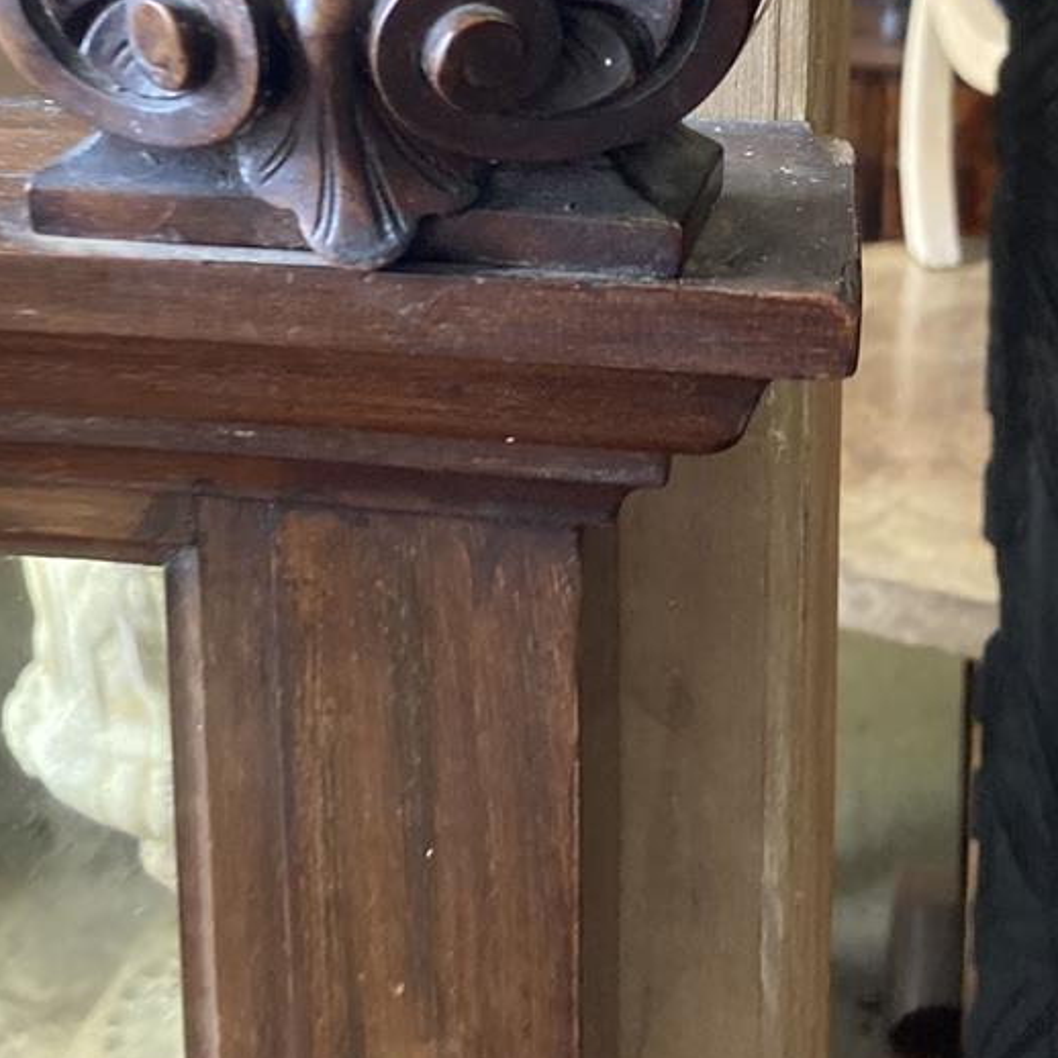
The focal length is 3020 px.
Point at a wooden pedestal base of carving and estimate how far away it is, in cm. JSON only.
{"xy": [491, 229], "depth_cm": 45.6}
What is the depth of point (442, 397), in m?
0.465
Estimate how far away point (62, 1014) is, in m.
0.603
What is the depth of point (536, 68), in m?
0.443
